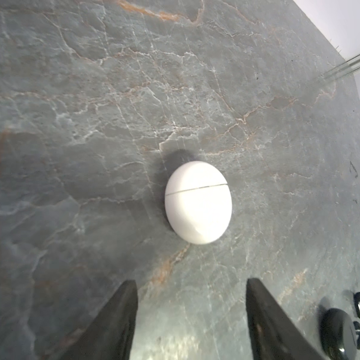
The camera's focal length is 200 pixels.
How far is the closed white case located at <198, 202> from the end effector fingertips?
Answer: That's about 47 millimetres.
